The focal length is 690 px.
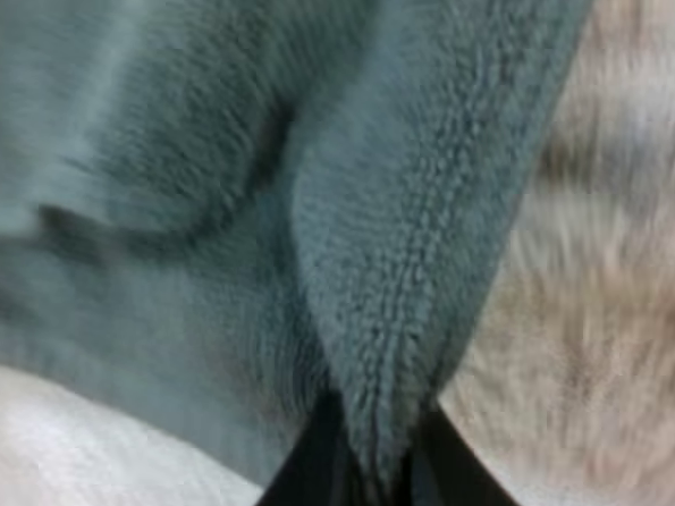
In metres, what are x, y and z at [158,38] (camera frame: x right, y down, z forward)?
(-0.034, -0.041, 0.134)

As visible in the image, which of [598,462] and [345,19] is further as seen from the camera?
[598,462]

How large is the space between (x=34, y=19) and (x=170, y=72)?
38mm

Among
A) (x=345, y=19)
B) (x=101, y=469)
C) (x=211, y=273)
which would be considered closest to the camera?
(x=345, y=19)

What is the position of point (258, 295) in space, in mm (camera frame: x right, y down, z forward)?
(-17, 9, 144)

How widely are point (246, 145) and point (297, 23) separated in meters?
0.03

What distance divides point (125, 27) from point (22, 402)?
133 millimetres

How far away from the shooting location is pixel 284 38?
128mm

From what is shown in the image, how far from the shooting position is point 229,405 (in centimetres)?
15.8

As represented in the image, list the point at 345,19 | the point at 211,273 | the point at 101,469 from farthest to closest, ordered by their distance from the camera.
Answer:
1. the point at 101,469
2. the point at 211,273
3. the point at 345,19

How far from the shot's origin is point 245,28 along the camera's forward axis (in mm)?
129

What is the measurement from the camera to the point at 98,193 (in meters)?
0.15

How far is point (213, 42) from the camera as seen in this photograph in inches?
5.17

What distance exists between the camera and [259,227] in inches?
5.55

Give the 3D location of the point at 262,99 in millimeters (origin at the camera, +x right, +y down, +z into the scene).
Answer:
(-14, -30, 133)

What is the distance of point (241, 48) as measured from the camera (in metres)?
0.13

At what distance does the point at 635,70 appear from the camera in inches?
5.11

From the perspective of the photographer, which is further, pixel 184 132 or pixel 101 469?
pixel 101 469

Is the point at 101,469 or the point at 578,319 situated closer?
the point at 578,319

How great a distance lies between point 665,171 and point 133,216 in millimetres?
109

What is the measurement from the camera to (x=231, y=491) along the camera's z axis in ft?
0.59

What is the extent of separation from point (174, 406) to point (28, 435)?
0.08 metres
